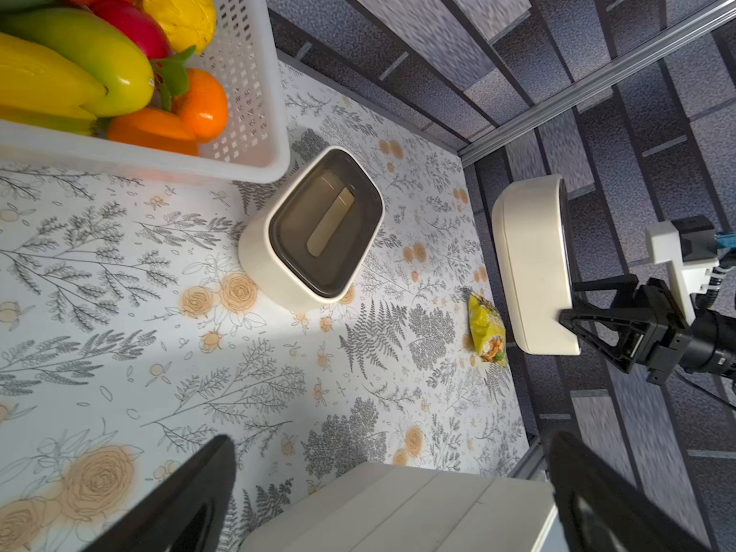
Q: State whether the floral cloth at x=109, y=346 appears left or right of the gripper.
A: Left
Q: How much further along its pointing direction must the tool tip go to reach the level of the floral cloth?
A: 5.5 inches
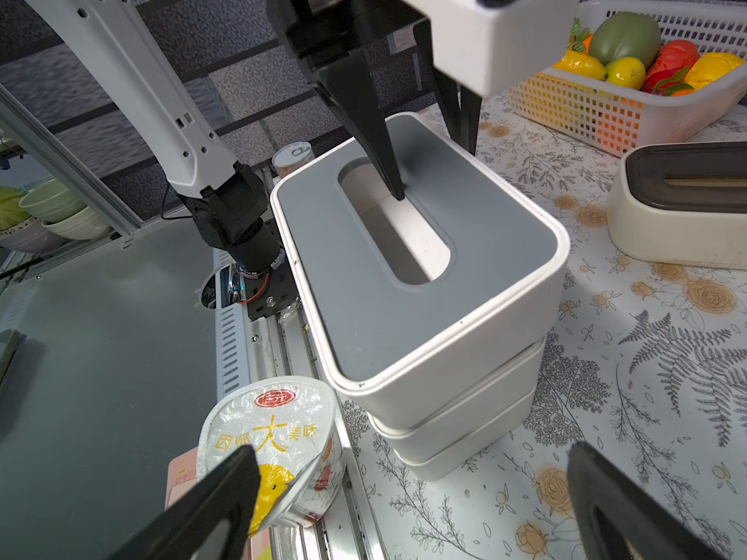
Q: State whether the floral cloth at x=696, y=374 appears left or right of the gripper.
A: Right
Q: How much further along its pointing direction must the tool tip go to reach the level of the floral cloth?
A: 5.9 inches
